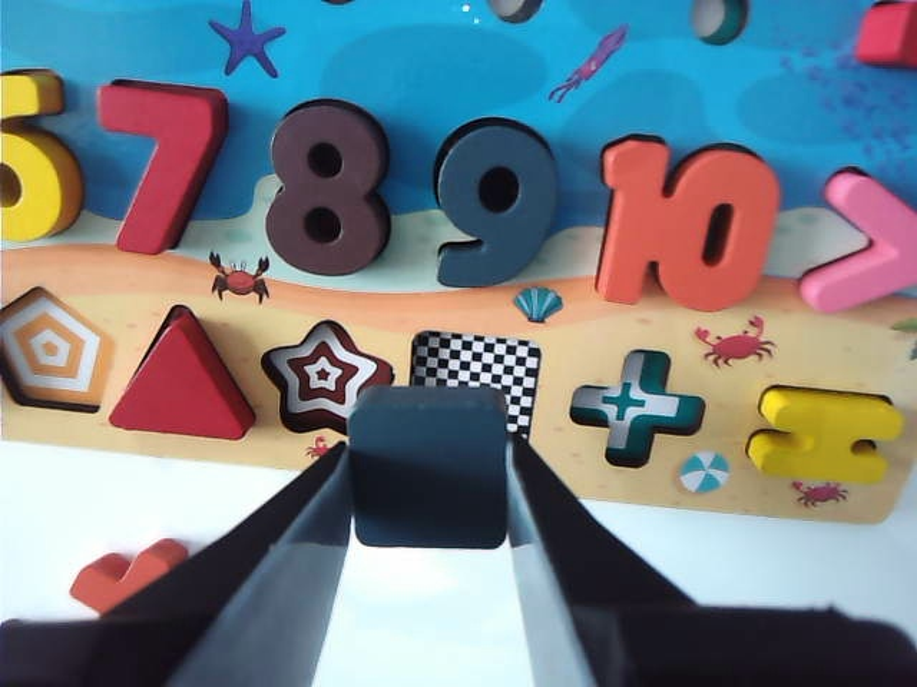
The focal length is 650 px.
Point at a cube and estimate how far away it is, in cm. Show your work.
Location: (427, 464)
Edge pixels: (427, 387), (427, 547)
Size in pixels = 547 - 387 = 160 px
True size ~ 3.0 cm
Depth = focal length * true size / size in pixels = 650 * 3.0 / 160 = 12.2 cm
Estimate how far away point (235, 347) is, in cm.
17.3
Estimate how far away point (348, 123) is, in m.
0.15
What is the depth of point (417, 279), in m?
0.17
